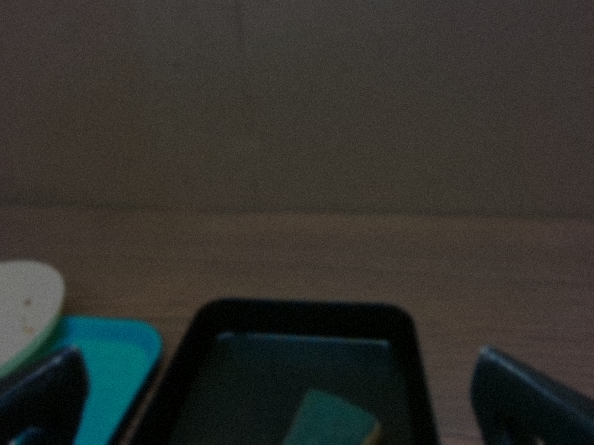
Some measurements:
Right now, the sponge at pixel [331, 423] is 7.5 in from the gripper tips.
